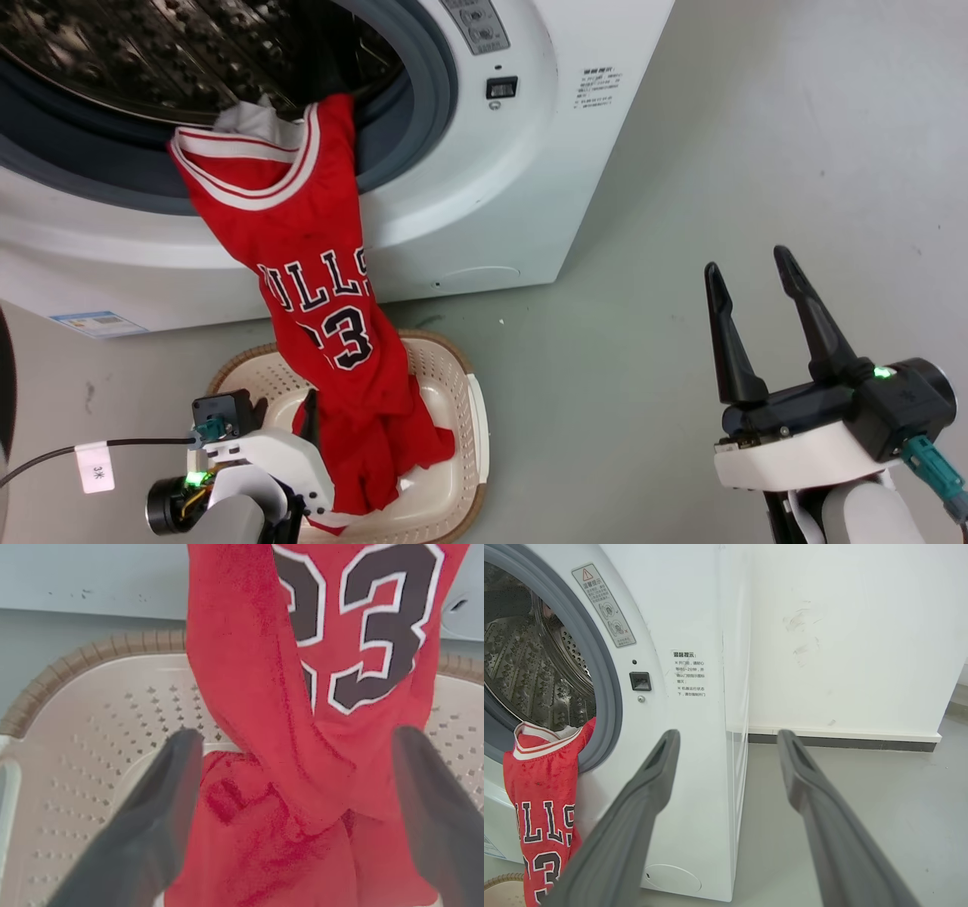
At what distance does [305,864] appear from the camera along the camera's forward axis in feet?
0.889

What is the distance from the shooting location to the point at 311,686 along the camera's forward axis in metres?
0.215

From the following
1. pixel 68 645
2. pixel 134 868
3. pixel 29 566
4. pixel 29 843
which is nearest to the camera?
pixel 134 868

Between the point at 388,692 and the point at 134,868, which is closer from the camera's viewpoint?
the point at 134,868

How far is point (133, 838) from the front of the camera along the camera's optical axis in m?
0.085

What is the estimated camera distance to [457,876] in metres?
0.067

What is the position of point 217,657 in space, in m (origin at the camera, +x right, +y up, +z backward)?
(-0.012, 0.033, -0.239)

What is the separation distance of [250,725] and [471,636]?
0.229 metres

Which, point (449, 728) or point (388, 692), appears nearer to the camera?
point (388, 692)

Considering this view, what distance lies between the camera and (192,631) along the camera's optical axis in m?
0.239

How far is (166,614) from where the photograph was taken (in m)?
0.378

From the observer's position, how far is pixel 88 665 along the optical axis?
252 mm

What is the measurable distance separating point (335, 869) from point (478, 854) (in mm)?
213

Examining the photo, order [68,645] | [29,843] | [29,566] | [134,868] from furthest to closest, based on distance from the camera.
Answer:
[68,645]
[29,566]
[29,843]
[134,868]

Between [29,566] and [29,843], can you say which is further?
[29,566]

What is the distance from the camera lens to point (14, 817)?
0.812 ft

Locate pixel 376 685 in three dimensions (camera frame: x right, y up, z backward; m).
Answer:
(0.059, 0.017, -0.210)

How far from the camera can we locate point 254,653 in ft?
0.756

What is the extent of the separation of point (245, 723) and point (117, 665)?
7.1 cm

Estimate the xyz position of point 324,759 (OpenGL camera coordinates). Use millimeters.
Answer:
(42, -18, -246)

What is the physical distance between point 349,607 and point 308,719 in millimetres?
65

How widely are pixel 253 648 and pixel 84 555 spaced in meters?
0.145

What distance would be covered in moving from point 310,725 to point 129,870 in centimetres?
16.2
